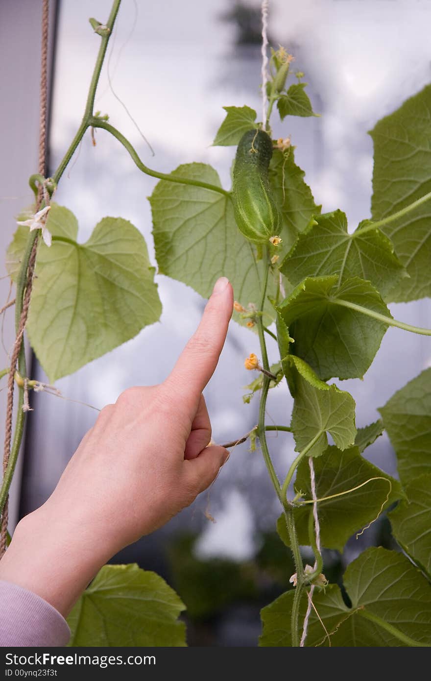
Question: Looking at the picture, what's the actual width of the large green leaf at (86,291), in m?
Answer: 0.113 m.

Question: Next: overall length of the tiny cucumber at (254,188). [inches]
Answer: 2.5 in.

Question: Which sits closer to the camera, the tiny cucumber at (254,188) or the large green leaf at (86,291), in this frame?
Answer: The tiny cucumber.

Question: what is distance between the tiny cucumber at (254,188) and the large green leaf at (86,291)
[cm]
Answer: 20.1 cm.

